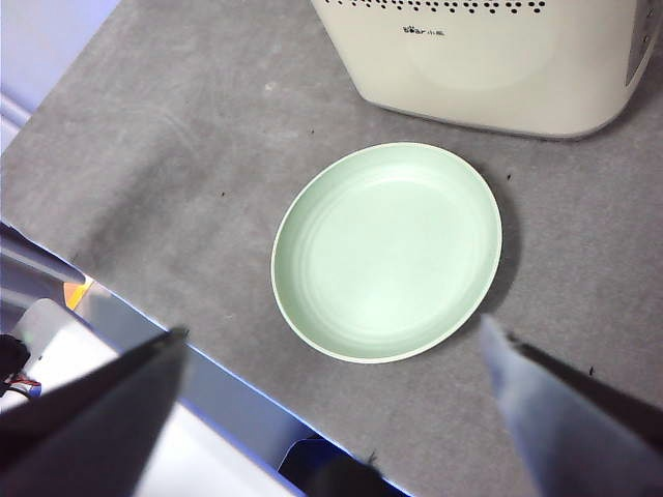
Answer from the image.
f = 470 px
### Find the distance between the pale mint-green plate and the camera.
[A] 407 mm
[B] 106 mm
[C] 208 mm
A

### Planning a pinch grasp on the pale mint-green plate: how wide is it?
[A] 346 mm
[B] 114 mm
[C] 198 mm
C

### How far apart are the toaster @ (551, 67) and the pale mint-green plate @ (387, 243) in real space, point to point?
[A] 264 mm
[B] 180 mm
[C] 122 mm
[D] 83 mm
B

